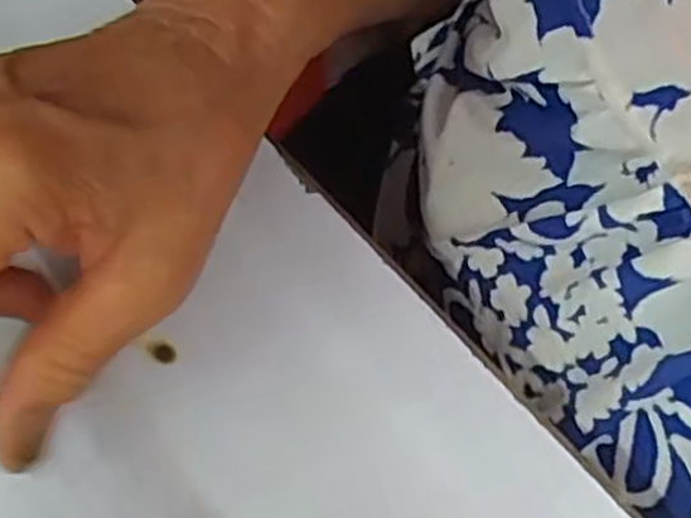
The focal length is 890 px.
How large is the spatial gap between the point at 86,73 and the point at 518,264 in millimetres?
153

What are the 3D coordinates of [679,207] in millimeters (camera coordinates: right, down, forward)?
(86, -14, 247)

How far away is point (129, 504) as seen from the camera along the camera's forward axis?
24.4 centimetres

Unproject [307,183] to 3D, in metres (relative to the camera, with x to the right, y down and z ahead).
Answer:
(-0.013, -0.026, 0.299)

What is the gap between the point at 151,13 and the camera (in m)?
0.238

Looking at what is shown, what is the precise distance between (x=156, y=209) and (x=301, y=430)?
80 mm

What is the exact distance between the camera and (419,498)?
25.4cm

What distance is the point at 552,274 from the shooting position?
11.33 inches

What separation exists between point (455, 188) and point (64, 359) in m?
0.148

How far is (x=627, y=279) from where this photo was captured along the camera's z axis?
0.264 m

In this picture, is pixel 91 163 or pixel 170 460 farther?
pixel 170 460

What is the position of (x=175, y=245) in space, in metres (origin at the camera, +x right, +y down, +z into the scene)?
(-0.043, -0.004, 0.222)

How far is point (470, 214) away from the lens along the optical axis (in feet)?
0.994

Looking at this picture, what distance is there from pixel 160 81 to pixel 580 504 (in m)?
0.159

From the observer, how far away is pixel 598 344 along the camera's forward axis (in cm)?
28.2

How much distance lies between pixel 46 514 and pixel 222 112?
0.391 ft

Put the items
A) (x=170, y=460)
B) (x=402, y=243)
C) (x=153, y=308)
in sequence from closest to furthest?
(x=153, y=308)
(x=170, y=460)
(x=402, y=243)

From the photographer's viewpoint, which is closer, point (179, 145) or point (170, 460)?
point (179, 145)

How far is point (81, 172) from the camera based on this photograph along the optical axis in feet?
0.650

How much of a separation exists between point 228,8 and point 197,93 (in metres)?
0.033

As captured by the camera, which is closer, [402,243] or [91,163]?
[91,163]

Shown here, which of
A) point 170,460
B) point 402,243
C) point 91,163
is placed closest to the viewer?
point 91,163

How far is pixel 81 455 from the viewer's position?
0.810 feet
